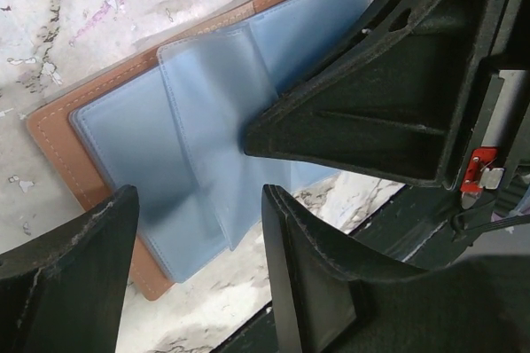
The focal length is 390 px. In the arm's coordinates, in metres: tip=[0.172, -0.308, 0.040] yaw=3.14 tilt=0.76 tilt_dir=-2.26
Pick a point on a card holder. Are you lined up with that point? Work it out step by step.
Card holder: pixel (157, 130)
Going straight down, the gripper lands at: (179, 176)
Error right in the picture ≈ -0.008 m
Error up in the picture ≈ 0.021 m
Picture right, in the arm's axes = (cos(yaw), sin(yaw)) = (cos(3.14), sin(3.14)) = (-1.000, 0.002)
Picture up, in the arm's axes = (-sin(yaw), cos(yaw)) = (-0.002, -1.000)
Move = error right × picture right + error up × picture up = -0.008 × (-1.000, 0.002) + 0.021 × (-0.002, -1.000) = (0.008, -0.021) m
Goal = tip + move = (0.172, -0.308) + (0.008, -0.021) = (0.180, -0.329) m
Distance to move = √(0.008² + (-0.021)²) = 0.022 m
Lined up (within 0.02 m)? 0.022 ≥ 0.02, so no
